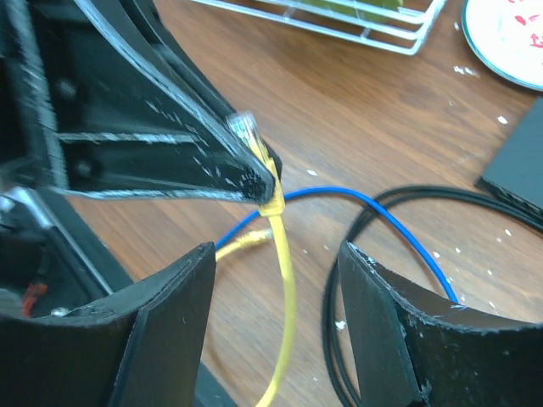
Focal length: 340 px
the spot at (x=320, y=128) depth from viewpoint (m): 0.389
distance camera to the spot at (x=107, y=40) (m): 0.110
spatial distance the spot at (x=378, y=280) to the spot at (x=215, y=196) (m): 0.071
front-most of the spot at (x=378, y=280), the spot at (x=249, y=131): spot at (x=378, y=280)
closest to lens, the spot at (x=178, y=136) or the spot at (x=192, y=44): spot at (x=178, y=136)
the spot at (x=215, y=196) depth (m): 0.135
